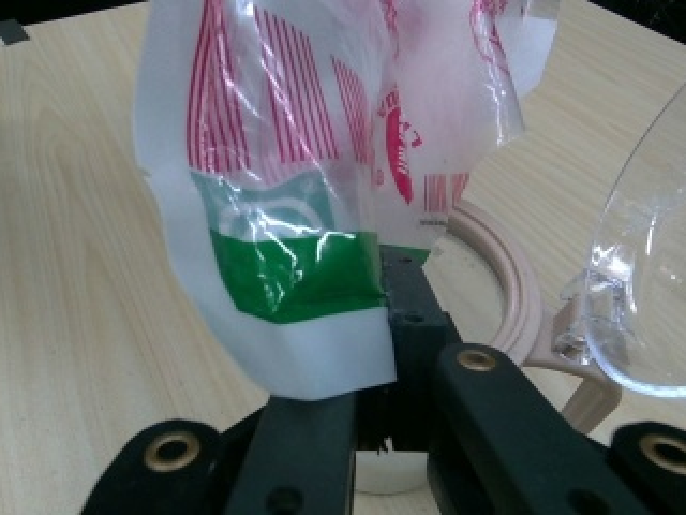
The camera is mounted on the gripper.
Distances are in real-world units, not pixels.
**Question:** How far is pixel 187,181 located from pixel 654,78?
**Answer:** 462 millimetres

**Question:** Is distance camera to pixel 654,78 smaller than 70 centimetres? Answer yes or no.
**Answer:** yes

